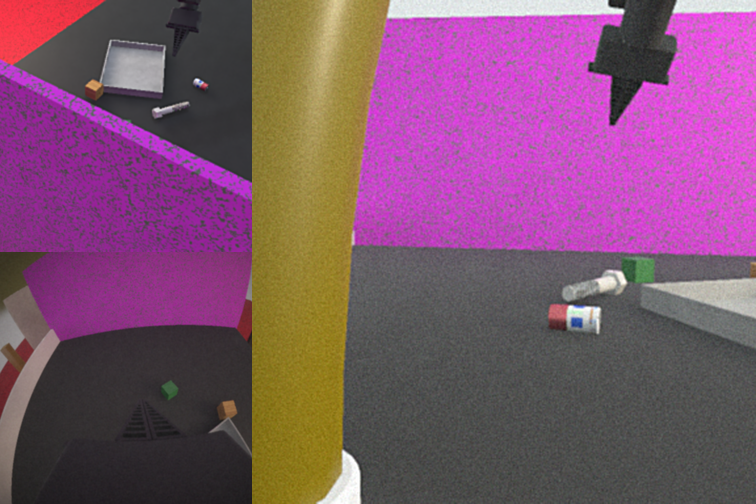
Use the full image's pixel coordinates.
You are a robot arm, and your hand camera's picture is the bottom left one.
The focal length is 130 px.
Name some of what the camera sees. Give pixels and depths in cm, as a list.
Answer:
- cube (169, 390): 35.4 cm
- block (226, 409): 26.5 cm

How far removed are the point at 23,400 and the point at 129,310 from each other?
69.0 centimetres

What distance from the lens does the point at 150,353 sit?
51.2 centimetres

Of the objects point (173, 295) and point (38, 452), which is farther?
point (173, 295)

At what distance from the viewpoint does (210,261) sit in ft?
0.964

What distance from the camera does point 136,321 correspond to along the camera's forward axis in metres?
0.627

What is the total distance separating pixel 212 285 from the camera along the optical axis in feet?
1.265

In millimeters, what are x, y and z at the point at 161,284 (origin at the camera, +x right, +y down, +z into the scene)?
(153, -426, 447)

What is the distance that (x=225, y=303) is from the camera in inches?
17.14

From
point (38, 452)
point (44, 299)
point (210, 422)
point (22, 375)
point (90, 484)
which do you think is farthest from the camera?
point (44, 299)

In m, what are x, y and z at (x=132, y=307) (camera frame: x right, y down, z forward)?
(0.025, -0.352, 0.565)

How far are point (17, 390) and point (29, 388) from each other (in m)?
0.075

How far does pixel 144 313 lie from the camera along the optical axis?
589 millimetres

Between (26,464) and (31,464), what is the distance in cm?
4.0

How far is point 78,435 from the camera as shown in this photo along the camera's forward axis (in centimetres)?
36.2

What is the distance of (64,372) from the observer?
559 millimetres

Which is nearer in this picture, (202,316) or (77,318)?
(202,316)

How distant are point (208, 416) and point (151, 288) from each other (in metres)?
0.571
